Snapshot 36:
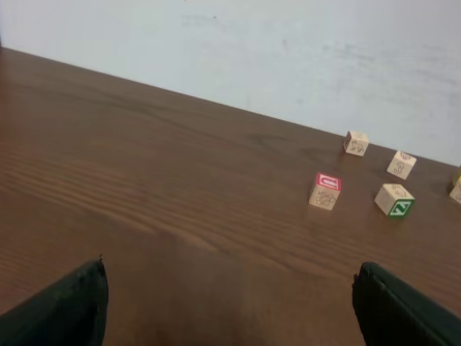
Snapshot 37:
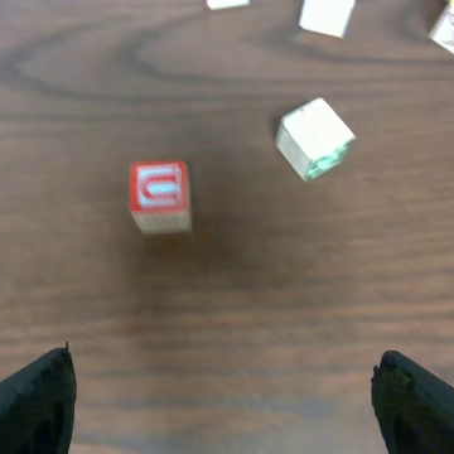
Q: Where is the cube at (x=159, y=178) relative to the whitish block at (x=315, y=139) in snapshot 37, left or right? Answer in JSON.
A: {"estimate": "left"}
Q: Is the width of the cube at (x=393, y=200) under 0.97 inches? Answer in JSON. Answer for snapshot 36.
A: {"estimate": false}
